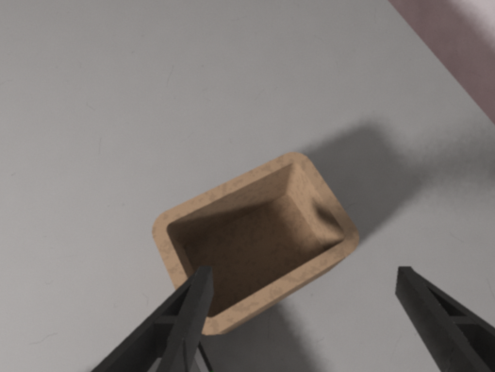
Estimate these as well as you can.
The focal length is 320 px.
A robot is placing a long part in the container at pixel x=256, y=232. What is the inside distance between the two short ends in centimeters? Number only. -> 7.0
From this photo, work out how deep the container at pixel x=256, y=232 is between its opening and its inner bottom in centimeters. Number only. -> 4.2
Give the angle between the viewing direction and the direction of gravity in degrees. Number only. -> 24
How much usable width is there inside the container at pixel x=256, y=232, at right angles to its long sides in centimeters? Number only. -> 4.5
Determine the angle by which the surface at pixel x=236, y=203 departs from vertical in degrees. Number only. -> 0
